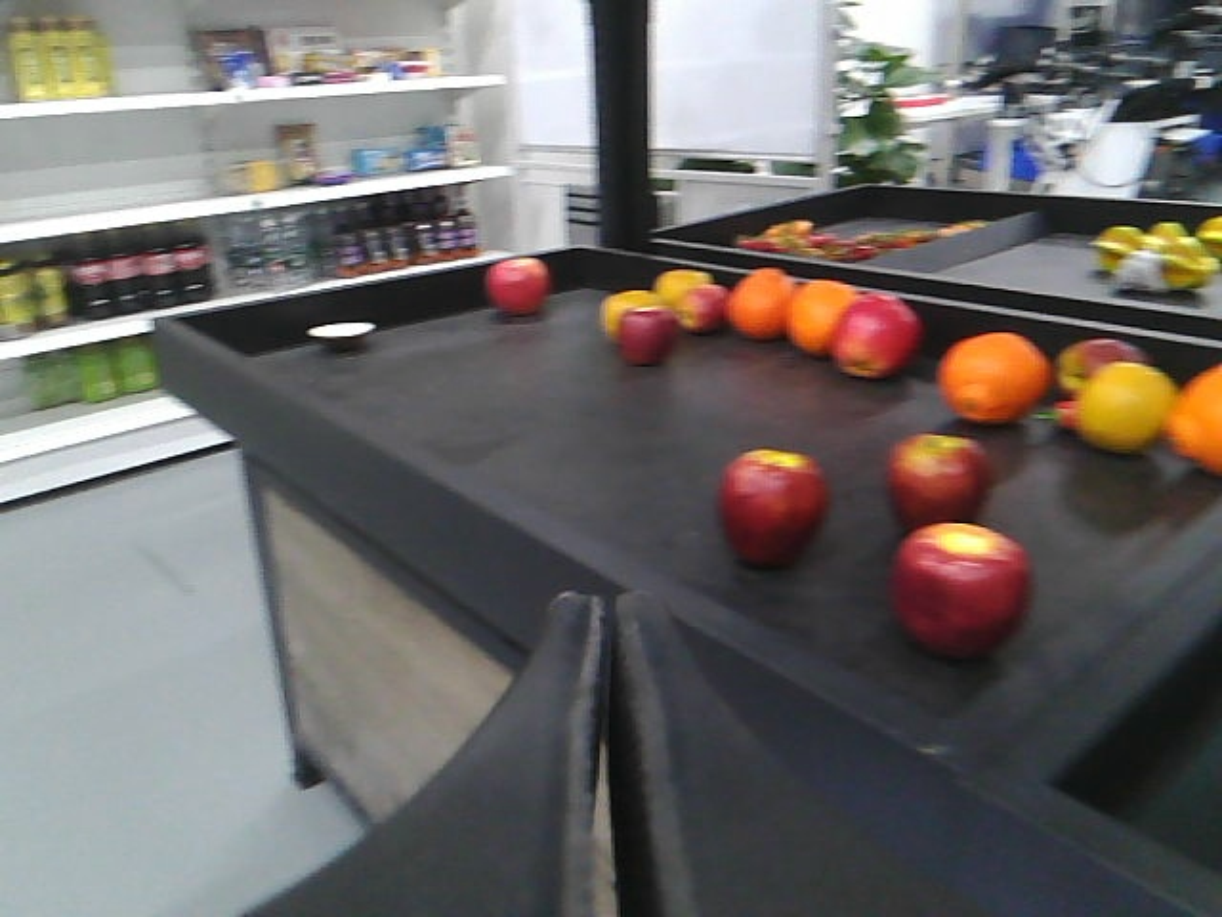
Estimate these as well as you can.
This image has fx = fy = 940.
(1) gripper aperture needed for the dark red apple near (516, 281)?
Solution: 10.0 centimeters
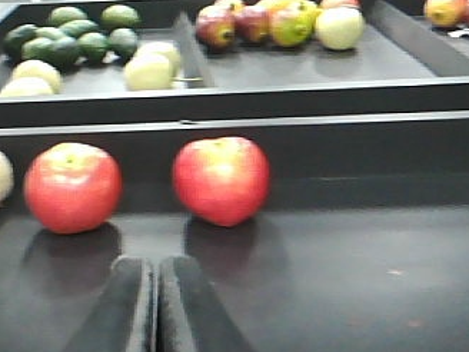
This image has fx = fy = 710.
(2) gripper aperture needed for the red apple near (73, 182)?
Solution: 9.7 centimeters
